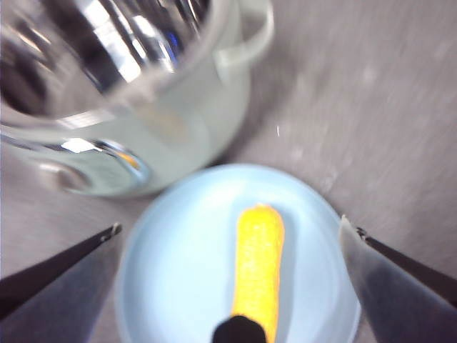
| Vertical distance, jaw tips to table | 6.6 inches |
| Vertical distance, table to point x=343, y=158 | 0.0 inches |
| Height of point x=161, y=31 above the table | 2.3 inches |
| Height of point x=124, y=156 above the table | 3.9 inches |
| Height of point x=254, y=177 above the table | 0.7 inches |
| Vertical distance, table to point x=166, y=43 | 1.9 inches |
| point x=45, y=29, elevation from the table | 4.0 inches |
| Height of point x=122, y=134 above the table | 4.5 inches |
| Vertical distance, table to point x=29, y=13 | 4.7 inches |
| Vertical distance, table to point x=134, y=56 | 1.9 inches |
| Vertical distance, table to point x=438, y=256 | 0.0 inches |
